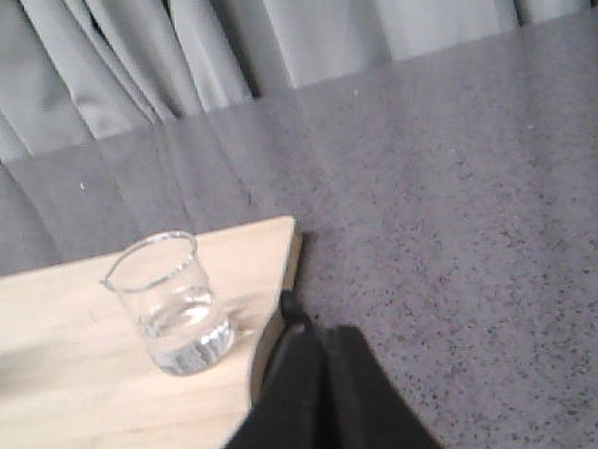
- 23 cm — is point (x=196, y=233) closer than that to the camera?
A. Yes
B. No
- B. No
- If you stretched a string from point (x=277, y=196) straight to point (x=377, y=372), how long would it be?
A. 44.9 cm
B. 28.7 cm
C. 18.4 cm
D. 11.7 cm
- A. 44.9 cm
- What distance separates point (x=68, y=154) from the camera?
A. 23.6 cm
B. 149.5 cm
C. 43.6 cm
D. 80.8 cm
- D. 80.8 cm
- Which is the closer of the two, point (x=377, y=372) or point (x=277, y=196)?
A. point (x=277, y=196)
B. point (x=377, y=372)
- B. point (x=377, y=372)
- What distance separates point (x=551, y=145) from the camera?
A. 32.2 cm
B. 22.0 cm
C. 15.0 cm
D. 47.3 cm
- D. 47.3 cm
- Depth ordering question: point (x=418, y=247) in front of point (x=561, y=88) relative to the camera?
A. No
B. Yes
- B. Yes
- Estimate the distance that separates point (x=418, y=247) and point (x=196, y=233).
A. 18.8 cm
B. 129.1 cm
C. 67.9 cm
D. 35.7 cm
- A. 18.8 cm
